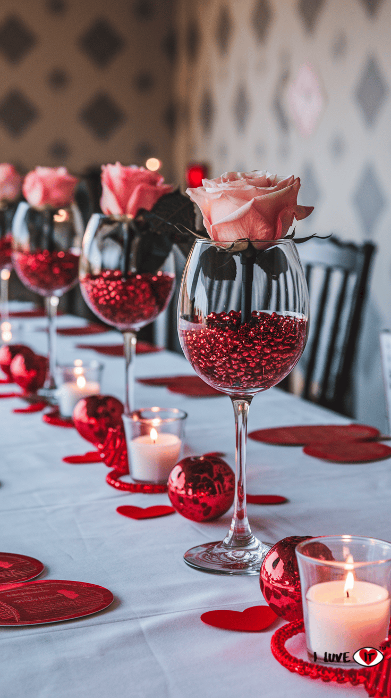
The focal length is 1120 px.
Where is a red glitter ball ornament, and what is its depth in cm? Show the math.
Pixel: (283, 579)
Edge pixels: (283, 538), (284, 620)
Apparent size = sqrt((284 - 283)^2 + (620 - 538)^2) = 82 px
Physical size ≈ 4.9 cm
Depth = focal length * physical size / apparent size = 1120 * 4.9 / 82 = 66.9 cm
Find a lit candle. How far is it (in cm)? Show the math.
Pixel: (346, 617)
Edge pixels: (314, 658), (377, 584)
Apparent size = sqrt((377 - 314)^2 + (658 - 584)^2) = 97 px
Physical size ≈ 5.4 cm
Depth = focal length * physical size / apparent size = 1120 * 5.4 / 97 = 62.4 cm
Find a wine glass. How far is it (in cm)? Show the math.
Pixel: (241, 354)
Edge pixels: (230, 572), (245, 245)
Apparent size = sqrt((245 - 230)^2 + (572 - 245)^2) = 327 px
Physical size ≈ 21.9 cm
Depth = focal length * physical size / apparent size = 1120 * 21.9 / 327 = 75.0 cm
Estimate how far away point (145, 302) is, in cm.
105.7
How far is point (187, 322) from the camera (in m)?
0.768
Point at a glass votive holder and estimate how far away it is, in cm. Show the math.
Pixel: (154, 442)
Edge pixels: (146, 481), (160, 407)
Apparent size = sqrt((160 - 146)^2 + (481 - 407)^2) = 75 px
Physical size ≈ 6.3 cm
Depth = focal length * physical size / apparent size = 1120 * 6.3 / 75 = 94.1 cm
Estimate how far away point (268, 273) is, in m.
0.745
